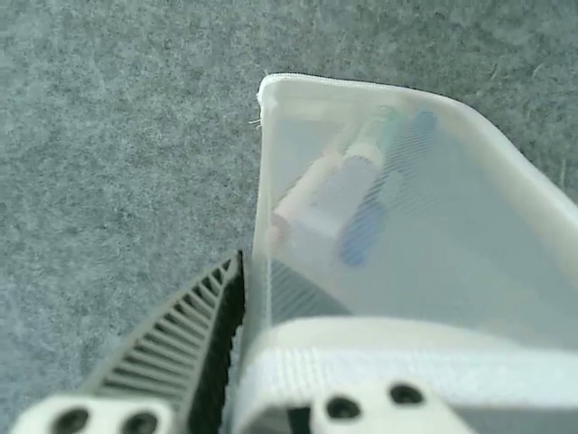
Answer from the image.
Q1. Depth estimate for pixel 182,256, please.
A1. That's 23.2 cm.

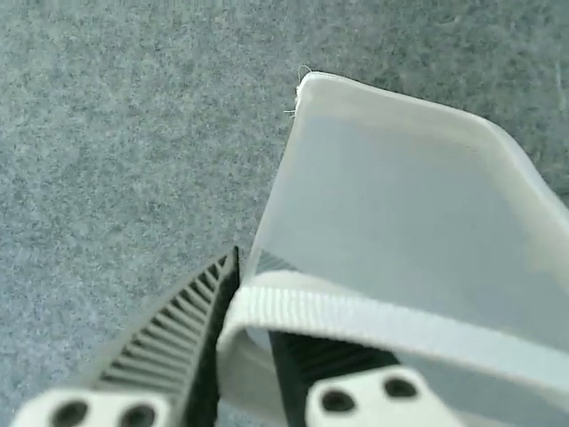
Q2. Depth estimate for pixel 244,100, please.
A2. That's 26.4 cm.

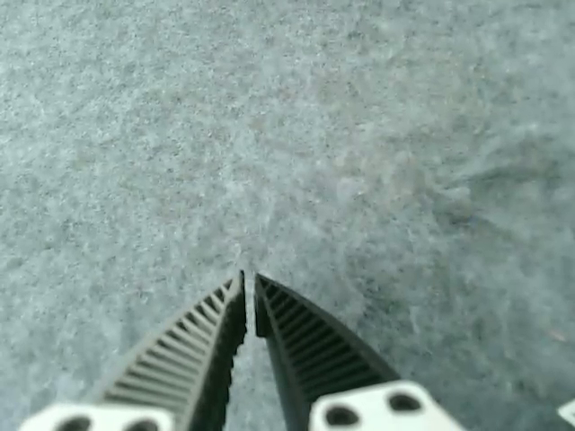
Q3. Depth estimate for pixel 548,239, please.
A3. That's 13.8 cm.

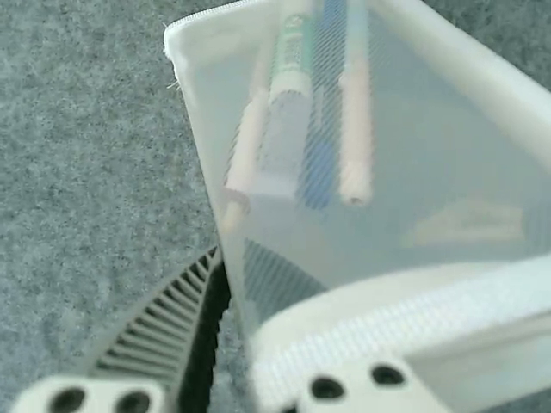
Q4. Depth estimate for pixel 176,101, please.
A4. That's 22.1 cm.

